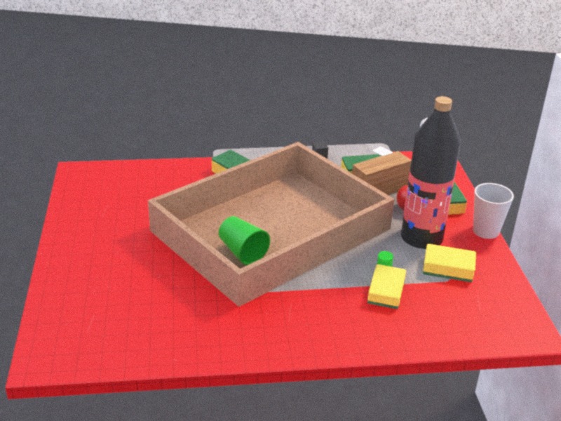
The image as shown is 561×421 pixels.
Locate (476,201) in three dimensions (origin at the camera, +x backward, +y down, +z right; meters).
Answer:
(-1.605, -0.018, 0.399)

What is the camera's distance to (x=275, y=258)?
1443 mm

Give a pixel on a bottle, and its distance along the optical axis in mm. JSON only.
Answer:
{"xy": [431, 177], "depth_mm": 1506}

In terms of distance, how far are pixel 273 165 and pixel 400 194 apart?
0.947 ft

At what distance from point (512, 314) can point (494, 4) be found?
362.2cm

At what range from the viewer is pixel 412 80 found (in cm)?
438.9

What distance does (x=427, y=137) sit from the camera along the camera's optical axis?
1.476 m

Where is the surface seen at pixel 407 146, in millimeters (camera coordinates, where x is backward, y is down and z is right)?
(-3764, -306, 604)

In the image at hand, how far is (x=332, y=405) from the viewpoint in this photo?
2407mm

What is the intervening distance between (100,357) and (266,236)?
39.8 cm

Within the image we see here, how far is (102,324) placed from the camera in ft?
4.550

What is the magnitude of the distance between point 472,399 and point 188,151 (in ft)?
5.929

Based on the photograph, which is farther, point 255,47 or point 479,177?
point 255,47

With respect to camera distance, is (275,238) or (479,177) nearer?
(275,238)

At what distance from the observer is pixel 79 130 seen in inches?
149.35

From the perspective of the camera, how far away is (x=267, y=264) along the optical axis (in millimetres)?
1434

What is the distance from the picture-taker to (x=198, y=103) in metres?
4.073

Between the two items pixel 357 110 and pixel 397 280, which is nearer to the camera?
pixel 397 280
